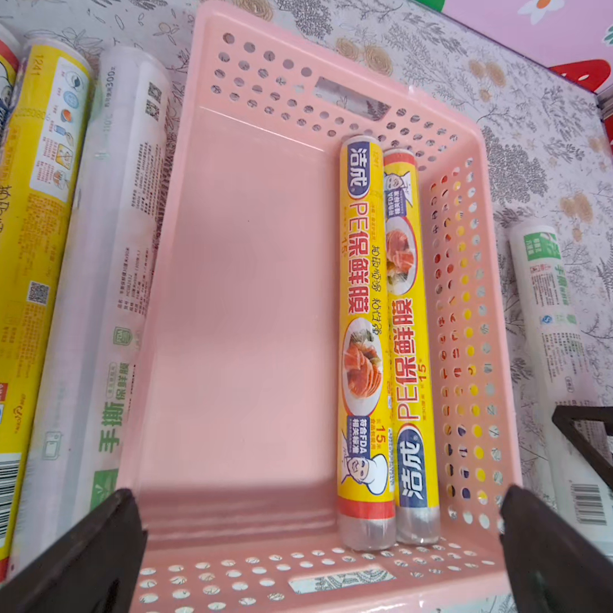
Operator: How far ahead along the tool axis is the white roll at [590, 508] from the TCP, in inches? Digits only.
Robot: 6.2
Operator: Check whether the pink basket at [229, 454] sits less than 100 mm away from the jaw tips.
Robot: No.
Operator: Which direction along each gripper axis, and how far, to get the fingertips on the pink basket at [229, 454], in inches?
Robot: left: 2.6, down: 4.8, forward: 4.7
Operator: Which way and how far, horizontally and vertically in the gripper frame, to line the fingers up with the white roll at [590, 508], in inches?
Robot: right: 9.3, down: 9.1
